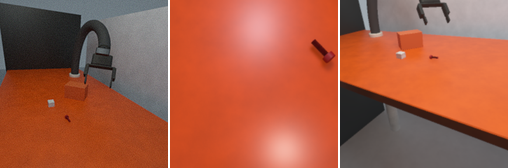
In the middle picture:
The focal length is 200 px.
Sideways move to line up with the bolt at (323,51), please. Measure in centimetres.
right: 8.6 cm
Would the gripper still be short of the bolt at (323,51) after advancing 30 cm in the direction it points? (Y/N)
N
Find how much the bolt at (323,51) is above or below the end effector axis, per the wrist camera. Measure in centimetres.
up: 1.7 cm
